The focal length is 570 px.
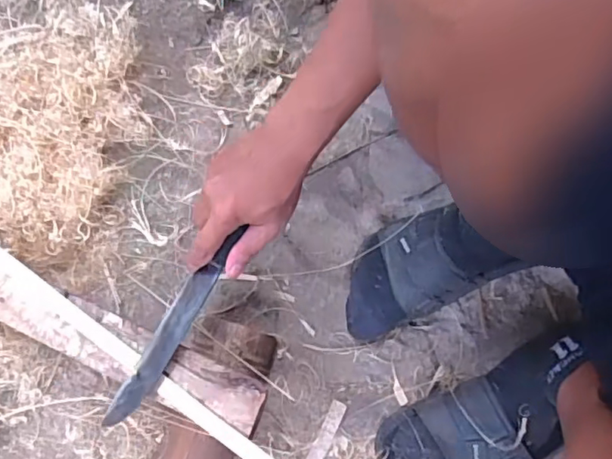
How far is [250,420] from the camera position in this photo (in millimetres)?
517

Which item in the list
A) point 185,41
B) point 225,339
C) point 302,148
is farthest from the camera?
point 185,41

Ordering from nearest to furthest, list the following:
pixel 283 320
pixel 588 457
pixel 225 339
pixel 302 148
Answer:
pixel 588 457, pixel 302 148, pixel 225 339, pixel 283 320

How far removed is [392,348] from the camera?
0.635 metres

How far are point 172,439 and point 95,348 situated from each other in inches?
4.69

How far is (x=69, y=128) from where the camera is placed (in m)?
0.641

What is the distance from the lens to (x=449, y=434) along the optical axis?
562 millimetres

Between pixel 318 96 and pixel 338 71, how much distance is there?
0.026 meters

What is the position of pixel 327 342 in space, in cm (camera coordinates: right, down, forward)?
(2.4, 12.8, 63.5)

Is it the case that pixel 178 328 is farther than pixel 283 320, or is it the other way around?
pixel 283 320

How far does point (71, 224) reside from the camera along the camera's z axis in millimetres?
627

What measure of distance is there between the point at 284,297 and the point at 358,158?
0.644 feet

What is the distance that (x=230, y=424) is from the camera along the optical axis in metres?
0.516

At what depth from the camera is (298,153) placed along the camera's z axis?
0.491 m

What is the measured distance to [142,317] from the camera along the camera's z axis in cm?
62.2

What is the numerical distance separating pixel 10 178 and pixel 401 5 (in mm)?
543

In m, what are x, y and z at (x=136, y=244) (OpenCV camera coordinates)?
(-0.198, 0.018, 0.647)

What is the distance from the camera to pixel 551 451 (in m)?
0.589

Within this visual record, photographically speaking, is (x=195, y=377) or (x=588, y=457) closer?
(x=588, y=457)

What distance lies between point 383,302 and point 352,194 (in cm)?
14.9

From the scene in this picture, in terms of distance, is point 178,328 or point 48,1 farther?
point 48,1

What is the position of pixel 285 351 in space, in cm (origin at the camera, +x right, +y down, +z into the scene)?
(-2.3, 13.6, 62.8)

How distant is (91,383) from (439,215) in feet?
1.361
